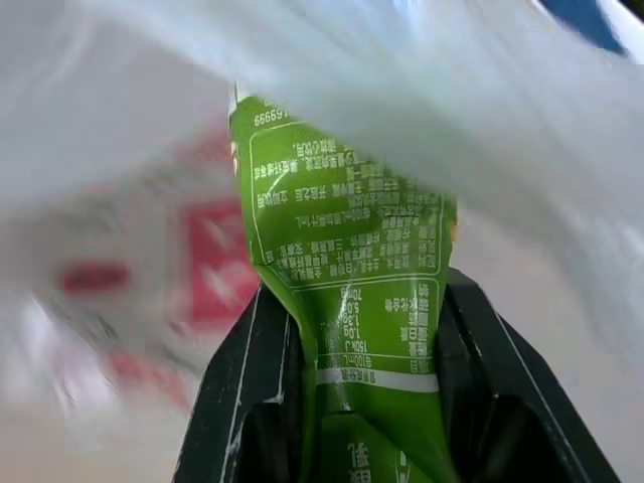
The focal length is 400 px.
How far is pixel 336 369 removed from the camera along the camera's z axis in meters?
0.07

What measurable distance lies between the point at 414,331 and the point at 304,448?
0.092ft

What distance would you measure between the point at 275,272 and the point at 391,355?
2.6cm

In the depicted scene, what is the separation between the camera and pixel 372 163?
0.240 ft

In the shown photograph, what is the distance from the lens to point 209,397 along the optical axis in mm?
62

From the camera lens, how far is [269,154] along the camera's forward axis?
0.08 metres

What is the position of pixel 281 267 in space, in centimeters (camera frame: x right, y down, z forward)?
(-0.7, 0.5, 7.5)

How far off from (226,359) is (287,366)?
1.0cm

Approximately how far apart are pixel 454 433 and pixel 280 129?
63mm

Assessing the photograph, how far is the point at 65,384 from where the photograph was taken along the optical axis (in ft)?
0.64

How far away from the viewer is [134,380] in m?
0.20

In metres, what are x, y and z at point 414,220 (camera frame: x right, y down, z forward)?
(0.017, -0.004, 0.071)

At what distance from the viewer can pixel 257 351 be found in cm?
6.6

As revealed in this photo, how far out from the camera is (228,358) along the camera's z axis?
2.59 inches

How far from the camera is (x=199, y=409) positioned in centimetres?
6.1

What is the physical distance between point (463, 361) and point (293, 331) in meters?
0.03

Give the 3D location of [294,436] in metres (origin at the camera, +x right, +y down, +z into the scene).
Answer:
(-0.004, 0.032, 0.065)
